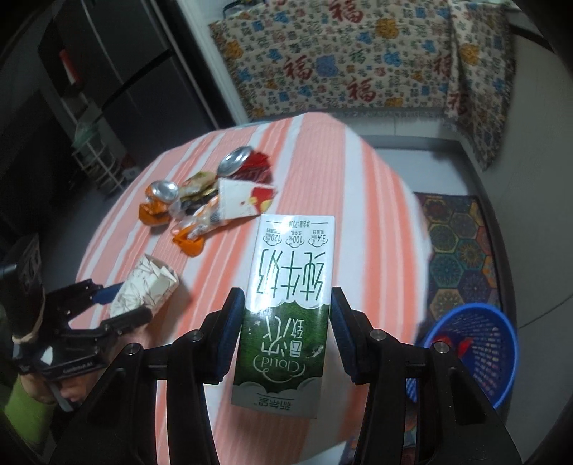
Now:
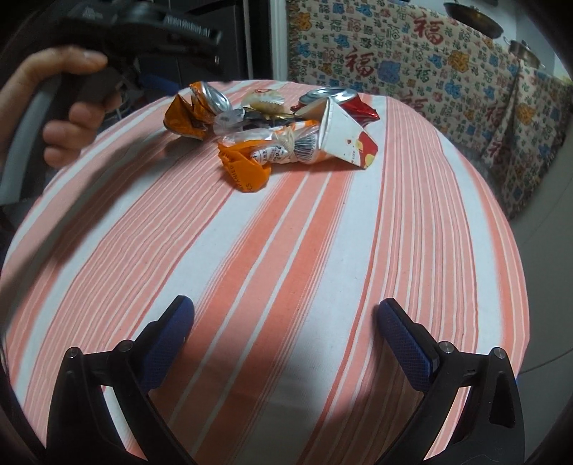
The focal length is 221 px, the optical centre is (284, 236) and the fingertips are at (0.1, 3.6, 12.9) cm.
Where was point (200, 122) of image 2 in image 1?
[160, 213]
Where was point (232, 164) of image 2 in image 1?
[181, 244]
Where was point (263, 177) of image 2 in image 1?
[198, 246]
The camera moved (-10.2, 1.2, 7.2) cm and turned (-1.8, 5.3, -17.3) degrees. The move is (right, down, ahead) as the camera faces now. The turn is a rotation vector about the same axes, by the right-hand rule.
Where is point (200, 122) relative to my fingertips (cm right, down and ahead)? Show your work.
Match in image 1: (160, 213)
Lens distortion: too large to triangulate
Depth by eye ≈ 18.7 cm
Right of the camera ≈ -8.3 cm
Down from the camera ≈ -11.4 cm
Offset = (right, down, depth) - fingertips = (-8.3, -11.4, 18.7) - (0.1, 3.6, 12.9) = (-8.4, -15.0, 5.8) cm
Between the fingers? no
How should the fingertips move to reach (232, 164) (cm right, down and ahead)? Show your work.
Match in image 1: (181, 244)
Lens distortion: too large to triangulate
Depth by eye ≈ 15.0 cm
Right of the camera ≈ -3.7 cm
Down from the camera ≈ -5.2 cm
Offset = (right, down, depth) - fingertips = (-3.7, -5.2, 15.0) - (0.1, 3.6, 12.9) = (-3.8, -8.8, 2.1) cm
Between the fingers? no
